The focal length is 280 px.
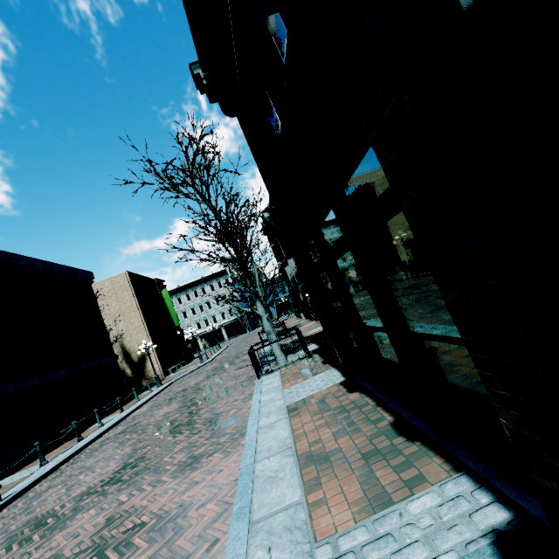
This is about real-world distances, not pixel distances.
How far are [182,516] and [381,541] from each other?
3.02 meters

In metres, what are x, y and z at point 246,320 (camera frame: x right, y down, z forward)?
(-6.22, 7.88, 53.09)

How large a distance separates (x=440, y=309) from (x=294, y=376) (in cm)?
667

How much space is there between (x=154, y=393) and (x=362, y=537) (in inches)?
745

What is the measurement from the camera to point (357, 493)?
2867mm

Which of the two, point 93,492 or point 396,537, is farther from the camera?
point 93,492

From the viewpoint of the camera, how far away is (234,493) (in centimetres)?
396

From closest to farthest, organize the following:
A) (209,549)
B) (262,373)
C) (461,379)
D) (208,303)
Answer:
(461,379), (209,549), (262,373), (208,303)

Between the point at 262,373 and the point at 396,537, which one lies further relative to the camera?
the point at 262,373

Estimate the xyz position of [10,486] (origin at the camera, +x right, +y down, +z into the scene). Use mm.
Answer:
(-8949, 6883, 9312)

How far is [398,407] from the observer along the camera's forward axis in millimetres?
4031

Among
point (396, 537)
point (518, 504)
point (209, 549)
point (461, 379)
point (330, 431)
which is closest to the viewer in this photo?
point (518, 504)

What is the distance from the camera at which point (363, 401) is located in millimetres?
4887

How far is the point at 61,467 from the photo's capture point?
31.0 ft

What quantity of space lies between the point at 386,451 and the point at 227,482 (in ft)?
8.33

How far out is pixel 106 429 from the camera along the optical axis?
12.5m

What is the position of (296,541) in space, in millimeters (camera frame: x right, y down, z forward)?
(156, 2408, 2564)

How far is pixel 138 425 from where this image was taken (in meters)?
11.1

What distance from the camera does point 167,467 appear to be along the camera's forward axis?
5824 mm

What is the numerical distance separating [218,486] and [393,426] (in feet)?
9.19

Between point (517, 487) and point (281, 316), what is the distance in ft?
178

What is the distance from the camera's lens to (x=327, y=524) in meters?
2.65

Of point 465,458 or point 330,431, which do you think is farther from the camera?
point 330,431
